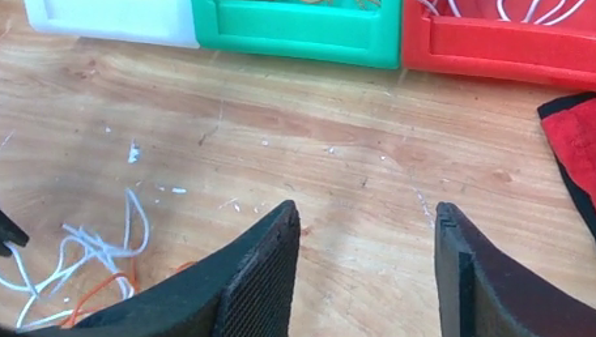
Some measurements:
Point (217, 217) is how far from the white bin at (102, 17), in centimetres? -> 14.4 cm
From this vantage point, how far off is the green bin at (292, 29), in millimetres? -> 306 mm
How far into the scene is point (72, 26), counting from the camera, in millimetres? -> 368 mm
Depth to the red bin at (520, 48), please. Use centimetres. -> 25.9 cm
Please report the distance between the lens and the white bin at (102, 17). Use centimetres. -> 35.5 cm
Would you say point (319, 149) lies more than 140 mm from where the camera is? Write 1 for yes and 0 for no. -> 1
